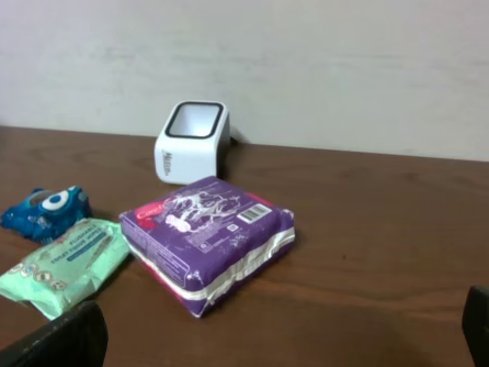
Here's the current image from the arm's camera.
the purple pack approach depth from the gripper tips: 195 millimeters.
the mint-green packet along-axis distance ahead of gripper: 180 millimeters.
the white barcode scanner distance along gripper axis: 382 millimeters.
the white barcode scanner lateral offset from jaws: Left by 112 millimeters.
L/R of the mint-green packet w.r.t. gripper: Left.
